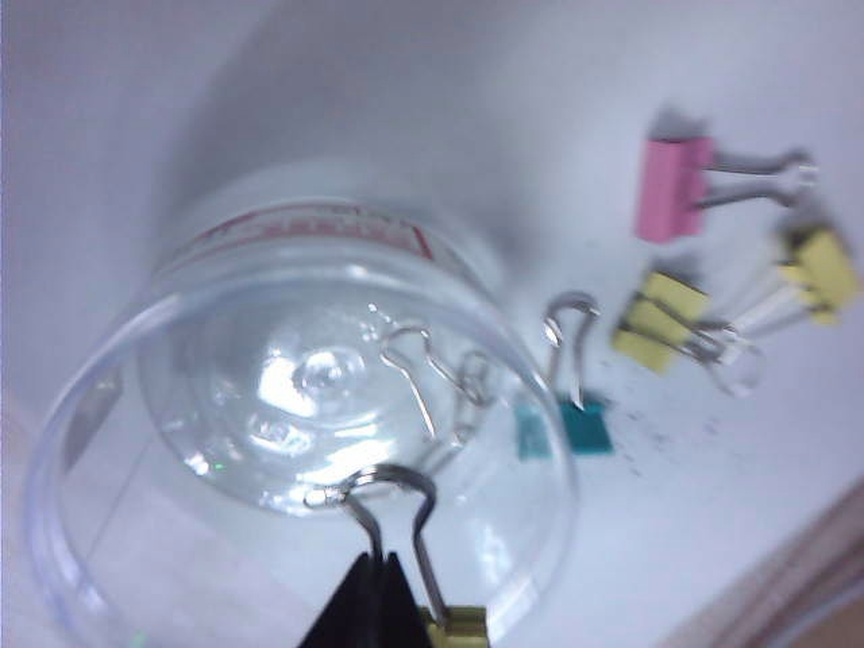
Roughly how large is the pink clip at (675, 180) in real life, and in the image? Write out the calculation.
Physical size ~ 2.6 cm
Edge pixels: (669, 239), (680, 140)
Apparent size = sqrt((680 - 669)**2 + (239 - 140)**2) = 100 px
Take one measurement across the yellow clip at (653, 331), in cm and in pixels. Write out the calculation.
Physical size ~ 2.6 cm
Edge pixels: (637, 361), (682, 282)
Apparent size = sqrt((682 - 637)**2 + (361 - 282)**2) = 91 px
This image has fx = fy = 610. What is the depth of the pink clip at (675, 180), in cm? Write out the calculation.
Depth = focal length * physical size / apparent size = 610 * 2.6 / 100 = 15.9 cm
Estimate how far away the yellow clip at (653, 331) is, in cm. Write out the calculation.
Depth = focal length * physical size / apparent size = 610 * 2.6 / 91 = 17.4 cm
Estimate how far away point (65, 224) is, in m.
0.147
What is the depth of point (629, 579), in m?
0.227
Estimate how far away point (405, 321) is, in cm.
16.6
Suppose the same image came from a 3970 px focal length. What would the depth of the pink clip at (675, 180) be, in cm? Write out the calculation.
Depth = focal length * physical size / apparent size = 3970 * 2.6 / 100 = 103.2 cm
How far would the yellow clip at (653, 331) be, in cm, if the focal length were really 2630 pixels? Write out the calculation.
Depth = focal length * physical size / apparent size = 2630 * 2.6 / 91 = 75.1 cm
